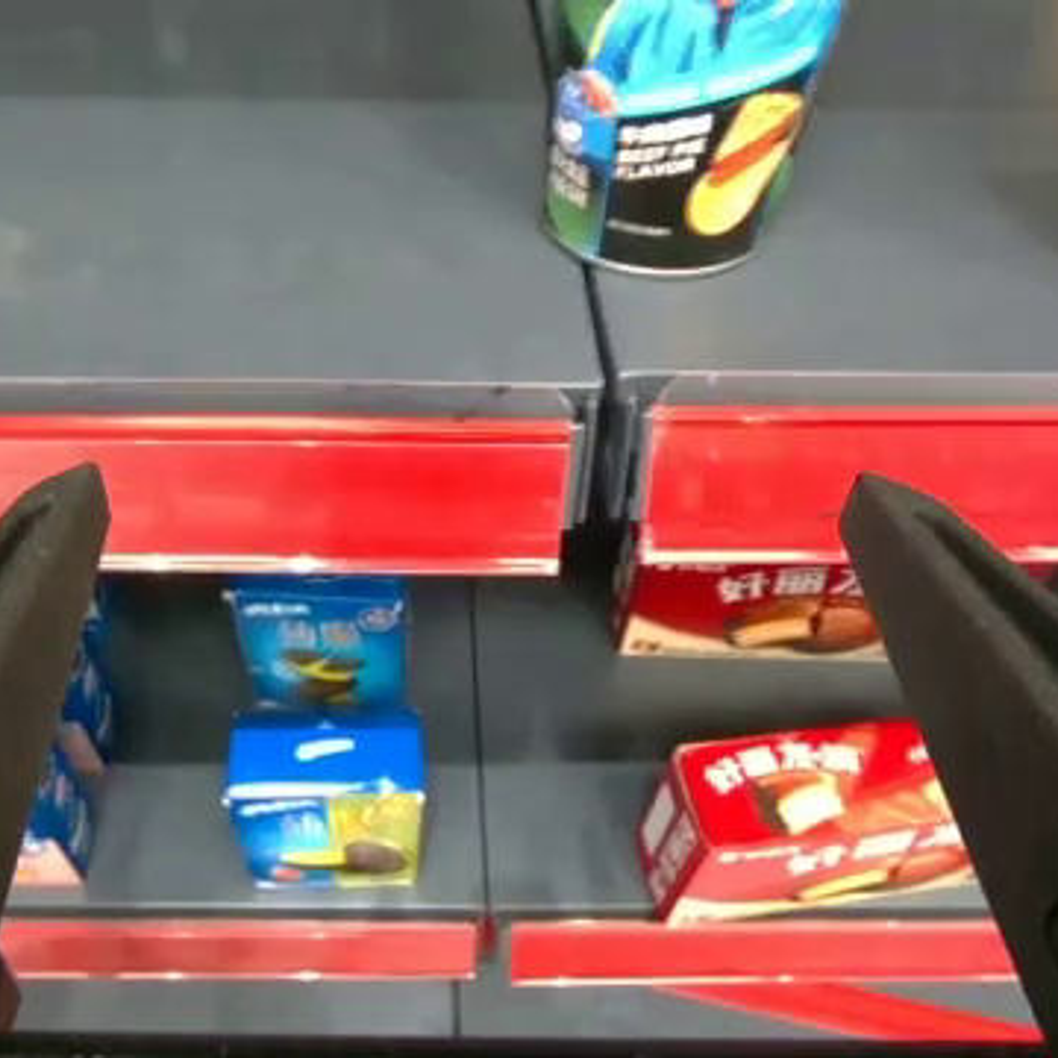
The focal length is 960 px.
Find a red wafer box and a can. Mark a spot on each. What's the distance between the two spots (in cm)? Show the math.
Red wafer box: pixel (800, 818), depth ≈ 49.4 cm
Can: pixel (683, 72), depth ≈ 22.1 cm
Gap in the image plane ≈ 29.0 cm
Depth gap = 49.4 - 22.1 = 27.3 cm
Distance = √(gap in the image plane² + depth gap²) = √(29.0² + 27.3²) = 39.8 cm
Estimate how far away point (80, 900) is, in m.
0.563
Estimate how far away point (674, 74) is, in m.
0.222
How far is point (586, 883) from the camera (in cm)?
58.6
